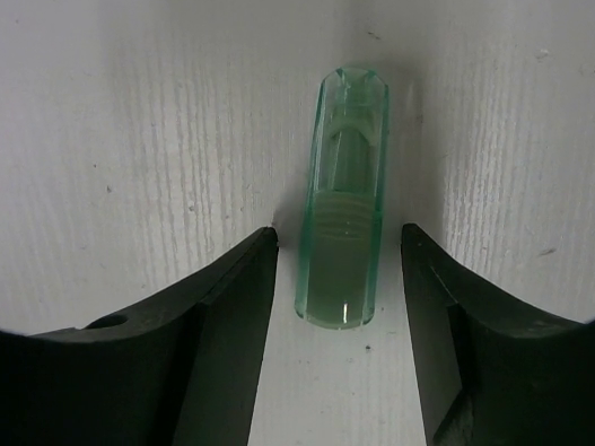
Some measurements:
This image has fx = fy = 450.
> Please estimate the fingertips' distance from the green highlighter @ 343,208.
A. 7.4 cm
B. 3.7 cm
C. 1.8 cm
C
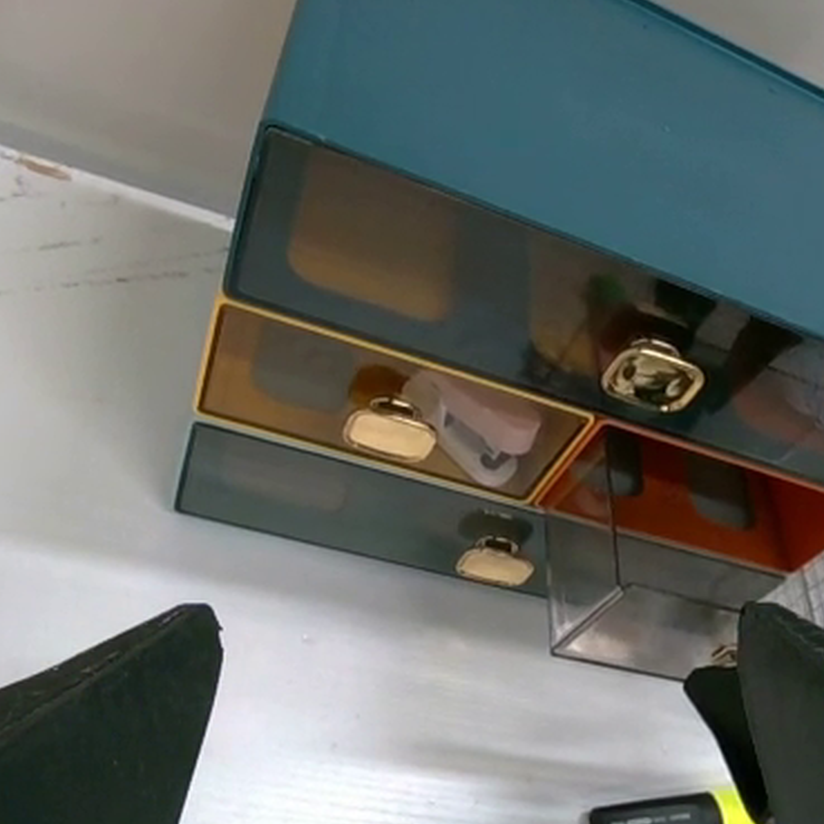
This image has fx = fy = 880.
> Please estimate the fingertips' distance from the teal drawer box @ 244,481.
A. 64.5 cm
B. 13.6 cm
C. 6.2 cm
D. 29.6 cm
D
